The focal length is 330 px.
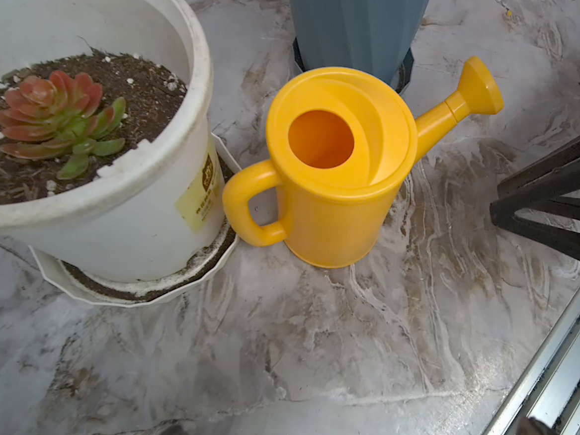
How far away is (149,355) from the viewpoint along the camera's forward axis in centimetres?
27.1

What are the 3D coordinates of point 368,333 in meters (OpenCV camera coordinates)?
(0.067, 0.092, 0.269)

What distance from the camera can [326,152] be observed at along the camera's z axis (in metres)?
0.231

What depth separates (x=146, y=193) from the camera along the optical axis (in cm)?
19.2

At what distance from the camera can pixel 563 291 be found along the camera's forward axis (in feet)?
0.907

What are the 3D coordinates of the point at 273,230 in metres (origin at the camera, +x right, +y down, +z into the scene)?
(-0.011, 0.011, 0.266)

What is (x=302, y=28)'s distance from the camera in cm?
31.9

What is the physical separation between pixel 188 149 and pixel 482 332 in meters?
0.267

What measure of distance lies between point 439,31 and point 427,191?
0.228 m

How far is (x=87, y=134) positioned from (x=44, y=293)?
0.451ft

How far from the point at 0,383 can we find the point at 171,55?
0.797 feet

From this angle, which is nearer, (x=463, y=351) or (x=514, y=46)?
(x=463, y=351)

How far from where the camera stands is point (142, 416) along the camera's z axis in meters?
0.253

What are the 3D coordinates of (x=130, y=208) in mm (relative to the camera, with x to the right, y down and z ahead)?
(-79, -3, 191)

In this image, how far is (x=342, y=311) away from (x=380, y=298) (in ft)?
0.117

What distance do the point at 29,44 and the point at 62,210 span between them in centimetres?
14.6

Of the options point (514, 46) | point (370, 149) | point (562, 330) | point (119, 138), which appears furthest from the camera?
point (514, 46)

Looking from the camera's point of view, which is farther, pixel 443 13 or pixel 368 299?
pixel 443 13

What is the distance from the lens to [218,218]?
290 millimetres

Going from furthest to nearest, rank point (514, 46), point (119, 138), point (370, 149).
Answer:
1. point (514, 46)
2. point (119, 138)
3. point (370, 149)

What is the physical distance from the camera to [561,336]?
10.19 inches

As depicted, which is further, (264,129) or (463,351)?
(264,129)

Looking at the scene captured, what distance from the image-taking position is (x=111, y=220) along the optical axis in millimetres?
193
